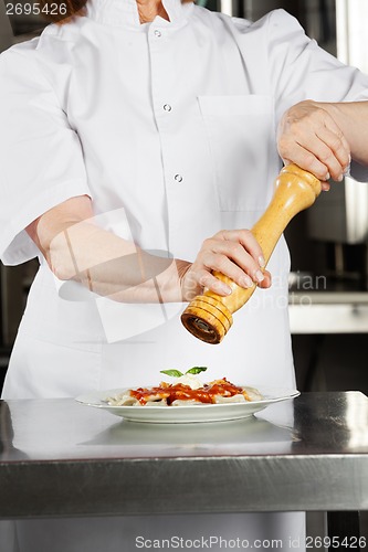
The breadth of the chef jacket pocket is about 0.1 metres.
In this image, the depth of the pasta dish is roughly 1.7 metres.
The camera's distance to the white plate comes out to 1.7 metres.
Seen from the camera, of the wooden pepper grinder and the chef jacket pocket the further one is the chef jacket pocket.
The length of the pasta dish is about 0.2 metres.
